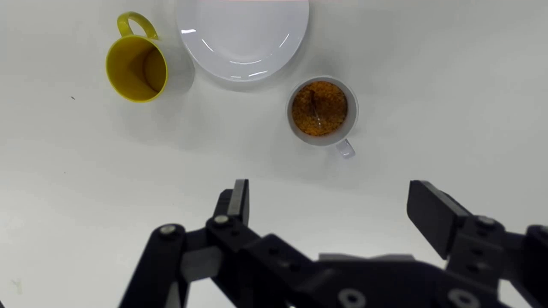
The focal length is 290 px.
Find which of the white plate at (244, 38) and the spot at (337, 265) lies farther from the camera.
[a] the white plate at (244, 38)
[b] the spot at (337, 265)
a
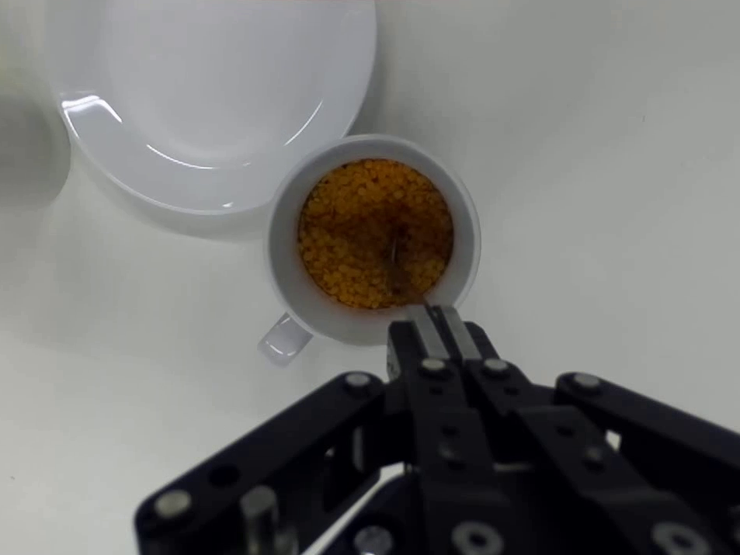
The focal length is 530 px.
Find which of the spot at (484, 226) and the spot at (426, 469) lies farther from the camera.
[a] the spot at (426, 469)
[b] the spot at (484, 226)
b
